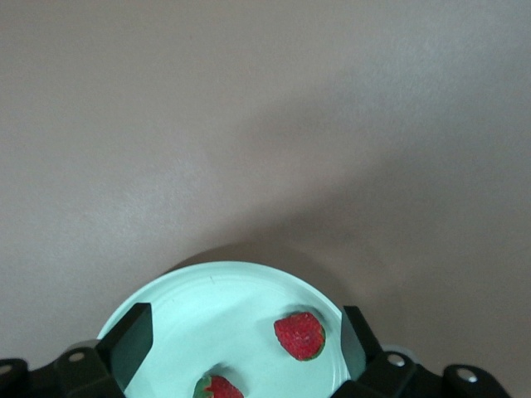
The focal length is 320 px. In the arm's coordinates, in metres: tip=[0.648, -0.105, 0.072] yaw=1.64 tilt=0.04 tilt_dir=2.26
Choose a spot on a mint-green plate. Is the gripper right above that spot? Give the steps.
Mint-green plate: pixel (216, 310)
Going straight down, the gripper lands at: (251, 283)
Offset right in the picture ≈ -0.026 m
Offset up in the picture ≈ -0.021 m
Picture right, in the arm's axes = (cos(yaw), sin(yaw)) = (cos(1.64), sin(1.64)) = (-0.069, 0.998)
Picture up, in the arm's axes = (-sin(yaw), cos(yaw)) = (-0.998, -0.069)
Move = offset right × picture right + offset up × picture up = -0.026 × (-0.069, 0.998) + (-0.021) × (-0.998, -0.069) = (0.023, -0.024) m
Target = tip + move = (0.648, -0.105) + (0.023, -0.024) = (0.671, -0.129) m
Distance to move = √(0.023² + (-0.024)²) = 0.033 m
Lined up (within 0.02 m)? 0.033 ≥ 0.02, so no
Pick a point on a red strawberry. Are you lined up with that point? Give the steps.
Red strawberry: pixel (299, 332)
Going straight down, the gripper lands at: (251, 283)
Offset right in the picture ≈ 0.032 m
Offset up in the picture ≈ -0.029 m
Picture right, in the arm's axes = (cos(yaw), sin(yaw)) = (cos(1.64), sin(1.64)) = (-0.069, 0.998)
Picture up, in the arm's axes = (-sin(yaw), cos(yaw)) = (-0.998, -0.069)
Move = offset right × picture right + offset up × picture up = 0.032 × (-0.069, 0.998) + (-0.029) × (-0.998, -0.069) = (0.027, 0.034) m
Target = tip + move = (0.648, -0.105) + (0.027, 0.034) = (0.675, -0.071) m
Distance to move = √(0.027² + 0.034²) = 0.043 m
Lined up (within 0.02 m)? 0.043 ≥ 0.02, so no
